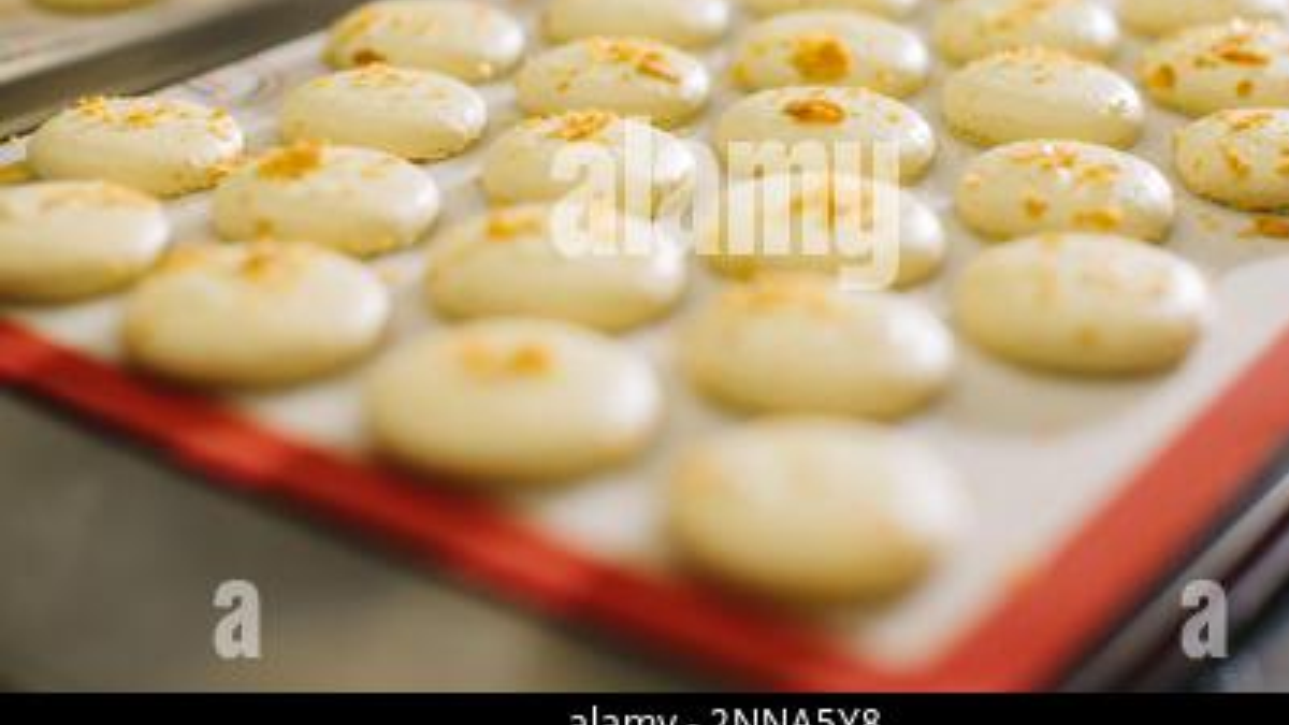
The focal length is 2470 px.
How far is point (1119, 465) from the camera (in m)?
0.381
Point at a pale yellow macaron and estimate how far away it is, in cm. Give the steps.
Location: (513, 401)
Edge pixels: (365, 404), (659, 401)
Size in pixels = √((659 − 365)² + (404 − 401)²) = 294 px
Physical size ≈ 4.5 cm
Depth = focal length × physical size / size in pixels = 2470 × 4.5 / 294 = 37.8 cm
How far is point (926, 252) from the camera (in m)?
0.436
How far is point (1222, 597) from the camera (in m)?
0.383
